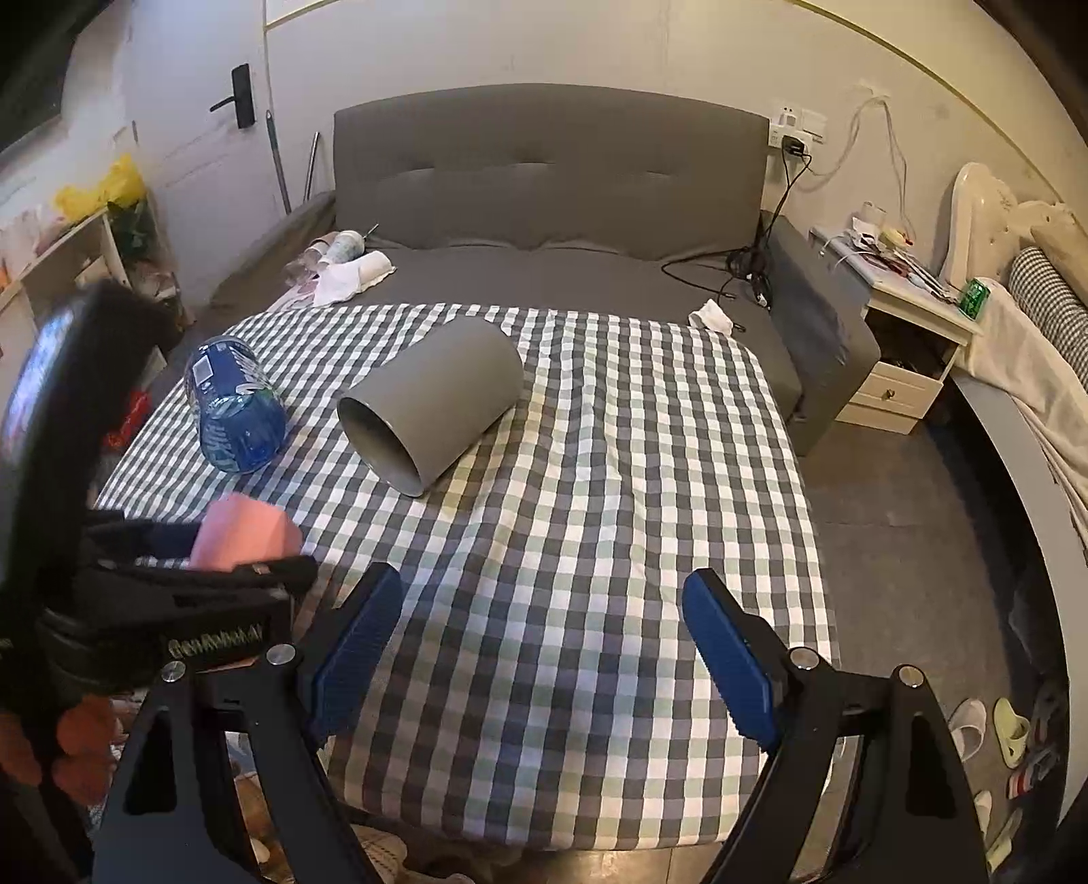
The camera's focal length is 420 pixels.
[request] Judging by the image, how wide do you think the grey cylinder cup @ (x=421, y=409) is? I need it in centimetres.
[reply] Just about 6.7 cm.
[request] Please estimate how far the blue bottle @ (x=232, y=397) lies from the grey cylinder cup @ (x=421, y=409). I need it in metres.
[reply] Best guess: 0.134 m.
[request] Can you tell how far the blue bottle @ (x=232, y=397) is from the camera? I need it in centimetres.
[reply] It's about 20.8 cm away.
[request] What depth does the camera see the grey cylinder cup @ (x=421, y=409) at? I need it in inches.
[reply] Its depth is about 8.0 in.
